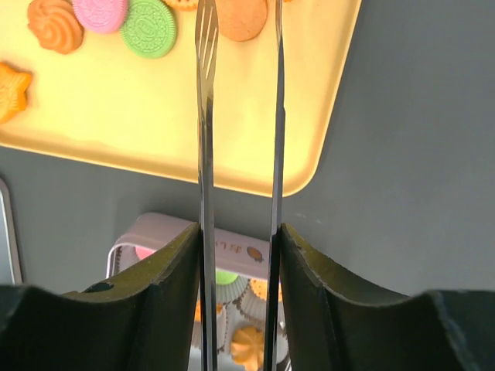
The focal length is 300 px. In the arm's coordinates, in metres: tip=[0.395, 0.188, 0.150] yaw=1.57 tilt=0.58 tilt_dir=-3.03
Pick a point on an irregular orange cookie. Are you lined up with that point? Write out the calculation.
Irregular orange cookie: pixel (241, 17)
Going straight down, the gripper lands at: (252, 168)
Offset right in the image ≈ -0.009 m
Offset up in the image ≈ 0.118 m
Image right, in the arm's axes = (cos(yaw), sin(yaw)) = (cos(1.57), sin(1.57)) = (0.001, 1.000)
Image up, in the arm's axes = (-sin(yaw), cos(yaw)) = (-1.000, 0.001)
Move = offset right × image right + offset up × image up = -0.009 × (0.001, 1.000) + 0.118 × (-1.000, 0.001) = (-0.118, -0.009) m
New position = tip + move = (0.395, 0.188) + (-0.118, -0.009) = (0.277, 0.179) m
Distance to move = √((-0.118)² + (-0.009)²) = 0.118 m
Lined up (within 0.02 m)? 0.118 ≥ 0.02, so no
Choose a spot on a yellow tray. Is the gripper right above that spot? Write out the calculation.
Yellow tray: pixel (110, 107)
Going straight down, the gripper lands at: (252, 168)
Offset right in the image ≈ -0.123 m
Offset up in the image ≈ 0.051 m
Image right, in the arm's axes = (cos(yaw), sin(yaw)) = (cos(1.57), sin(1.57)) = (0.001, 1.000)
Image up, in the arm's axes = (-sin(yaw), cos(yaw)) = (-1.000, 0.001)
Move = offset right × image right + offset up × image up = -0.123 × (0.001, 1.000) + 0.051 × (-1.000, 0.001) = (-0.051, -0.123) m
New position = tip + move = (0.395, 0.188) + (-0.051, -0.123) = (0.344, 0.065) m
Distance to move = √((-0.051)² + (-0.123)²) = 0.133 m
Lined up (within 0.02 m)? 0.133 ≥ 0.02, so no
